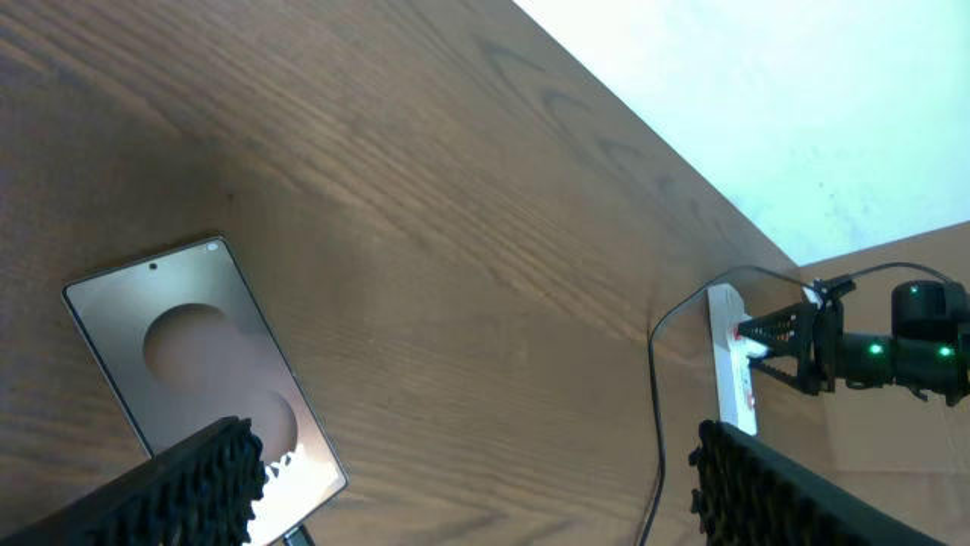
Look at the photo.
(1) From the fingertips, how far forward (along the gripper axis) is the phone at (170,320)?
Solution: The phone at (170,320): 5.7 in.
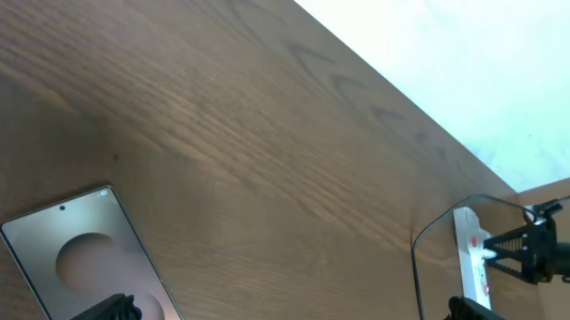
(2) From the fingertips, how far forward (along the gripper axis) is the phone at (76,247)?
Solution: The phone at (76,247): 5.5 in.
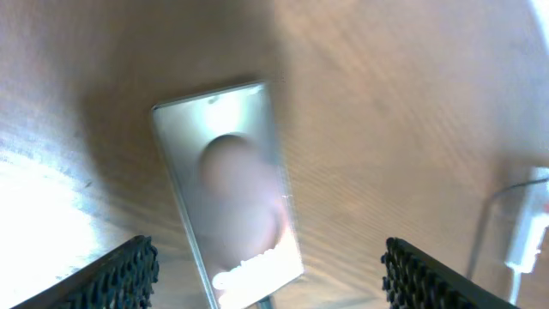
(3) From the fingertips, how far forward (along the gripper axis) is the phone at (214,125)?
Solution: The phone at (214,125): 4.0 in.
